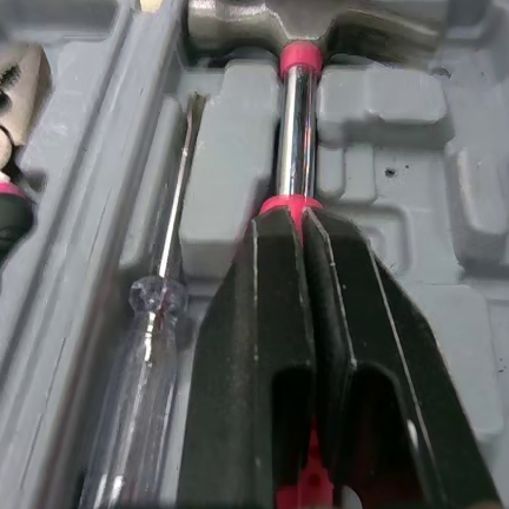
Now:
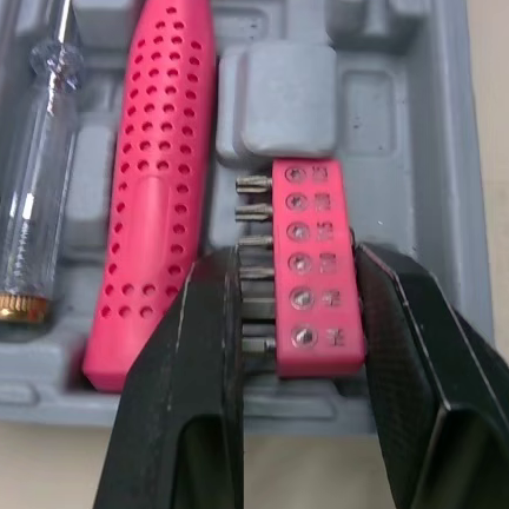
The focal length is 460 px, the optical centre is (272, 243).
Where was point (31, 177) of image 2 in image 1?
[122, 449]
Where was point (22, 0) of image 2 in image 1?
[129, 231]
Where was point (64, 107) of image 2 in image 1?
[163, 354]
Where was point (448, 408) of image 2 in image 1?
on the gripper
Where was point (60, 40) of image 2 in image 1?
[162, 273]
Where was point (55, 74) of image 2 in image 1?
[155, 314]
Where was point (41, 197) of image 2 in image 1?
[132, 479]
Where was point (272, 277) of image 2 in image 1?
out of view
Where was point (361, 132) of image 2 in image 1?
[508, 378]
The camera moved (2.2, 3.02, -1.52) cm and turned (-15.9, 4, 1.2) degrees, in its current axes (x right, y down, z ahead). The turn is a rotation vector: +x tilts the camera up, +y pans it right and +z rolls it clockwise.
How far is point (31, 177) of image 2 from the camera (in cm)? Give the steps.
Match in image 1: (122, 449)
Lens distortion: small
Without the rotation = (122, 449) rotated by (15.9, -4, -1.2) degrees = (102, 316)
Disparity in y = 316 - 177 = 139 px
Pixels from centre = 316 - 243 = 73 px
Depth = (focal length * move down - pixels from centre * move ahead) / disparity = (460 * 3.02 - 73 * (-1.52)) / 139 = (1389.2 - (-110.96)) / 139 = 1500.16 / 139 = 10.8 cm
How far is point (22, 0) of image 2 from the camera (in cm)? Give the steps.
Match in image 1: (129, 231)
Lens distortion: too large to triangulate
Depth by eye ≈ 11.1 cm
